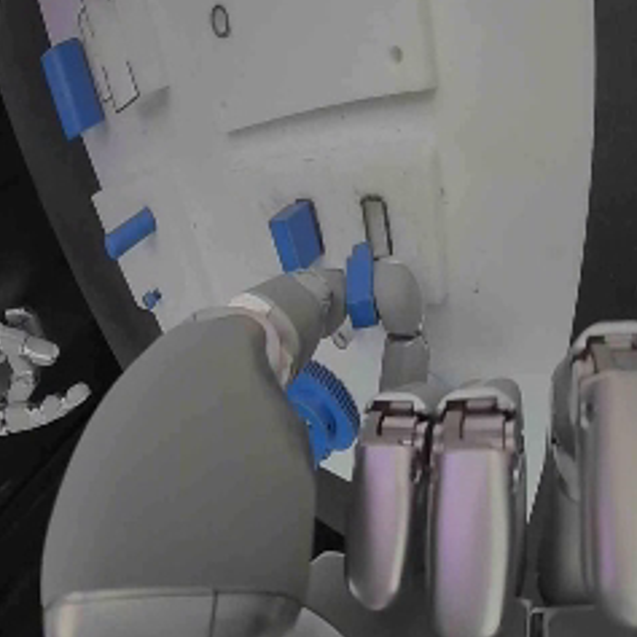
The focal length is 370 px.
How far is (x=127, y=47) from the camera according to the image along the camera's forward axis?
6.55 inches

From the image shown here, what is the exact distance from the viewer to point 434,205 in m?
0.124

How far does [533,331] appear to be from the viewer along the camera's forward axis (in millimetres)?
127

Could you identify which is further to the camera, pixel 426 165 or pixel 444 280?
pixel 444 280

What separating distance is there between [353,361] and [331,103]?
118mm

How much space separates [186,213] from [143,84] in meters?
0.079

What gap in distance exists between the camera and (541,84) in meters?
0.087

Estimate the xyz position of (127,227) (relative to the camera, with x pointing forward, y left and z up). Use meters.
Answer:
(0.233, 0.132, 0.052)

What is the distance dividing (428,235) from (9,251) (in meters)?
1.023

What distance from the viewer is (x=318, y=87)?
0.126 m

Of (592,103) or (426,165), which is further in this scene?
(426,165)

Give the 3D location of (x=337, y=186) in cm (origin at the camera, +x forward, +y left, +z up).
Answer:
(14.5, -0.7, 4.2)

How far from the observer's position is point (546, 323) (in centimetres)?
12.1

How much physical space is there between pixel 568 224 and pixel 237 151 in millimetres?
153

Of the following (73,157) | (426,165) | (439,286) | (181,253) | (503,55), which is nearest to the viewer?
(503,55)

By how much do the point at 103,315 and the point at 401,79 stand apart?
2.057ft

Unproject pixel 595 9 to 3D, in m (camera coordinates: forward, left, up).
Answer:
(0.069, -0.073, 0.069)

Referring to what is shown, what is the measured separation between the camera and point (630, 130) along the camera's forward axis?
0.078 metres

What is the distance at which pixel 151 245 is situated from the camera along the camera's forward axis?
272 mm

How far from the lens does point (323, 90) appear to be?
4.96 inches

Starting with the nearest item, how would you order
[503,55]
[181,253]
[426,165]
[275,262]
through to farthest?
1. [503,55]
2. [426,165]
3. [275,262]
4. [181,253]

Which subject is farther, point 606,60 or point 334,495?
point 334,495

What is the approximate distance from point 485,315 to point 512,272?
0.81 inches
